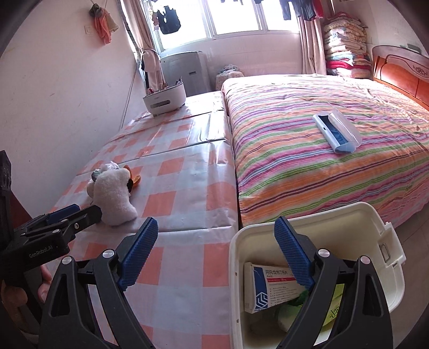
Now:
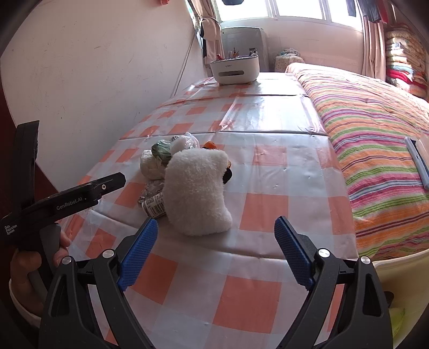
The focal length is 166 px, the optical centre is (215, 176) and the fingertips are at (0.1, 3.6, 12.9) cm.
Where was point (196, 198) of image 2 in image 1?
[109, 198]
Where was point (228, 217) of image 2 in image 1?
[132, 209]
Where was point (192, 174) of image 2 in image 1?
[105, 184]
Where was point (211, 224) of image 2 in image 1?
[120, 214]
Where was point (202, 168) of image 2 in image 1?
[110, 180]
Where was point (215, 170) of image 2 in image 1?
[119, 180]
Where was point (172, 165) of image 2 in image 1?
[96, 182]
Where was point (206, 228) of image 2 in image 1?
[119, 218]
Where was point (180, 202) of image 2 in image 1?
[101, 202]
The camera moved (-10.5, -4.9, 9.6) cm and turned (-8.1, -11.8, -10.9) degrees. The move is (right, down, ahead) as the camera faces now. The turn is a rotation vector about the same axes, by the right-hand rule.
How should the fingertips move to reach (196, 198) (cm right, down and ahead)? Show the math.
Same point in image 1: (109, 198)
Lens distortion: too large to triangulate
Depth ≈ 16.3 cm
Right of the camera = (x - centre x) · depth / focal length = (196 - 215) · 16.3 / 166 = -1.9 cm
Down from the camera = (y - centre y) · depth / focal length = (198 - 176) · 16.3 / 166 = 2.2 cm
Offset = (right, down, depth) - fingertips = (-1.9, 2.2, 16.3) - (0.1, 3.6, 12.9) = (-2.0, -1.4, 3.4) cm
Is that point where the fingertips would close? no
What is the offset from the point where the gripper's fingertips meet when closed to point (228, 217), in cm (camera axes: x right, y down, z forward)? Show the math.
Same point in image 1: (132, 209)
Lens distortion: too large to triangulate
Depth ≈ 18.1 cm
Right of the camera = (x - centre x) · depth / focal length = (228 - 215) · 18.1 / 166 = 1.4 cm
Down from the camera = (y - centre y) · depth / focal length = (217 - 176) · 18.1 / 166 = 4.5 cm
Offset = (right, down, depth) - fingertips = (1.4, 4.5, 18.1) - (0.1, 3.6, 12.9) = (1.3, 0.9, 5.2) cm
Is that point where the fingertips would close? no
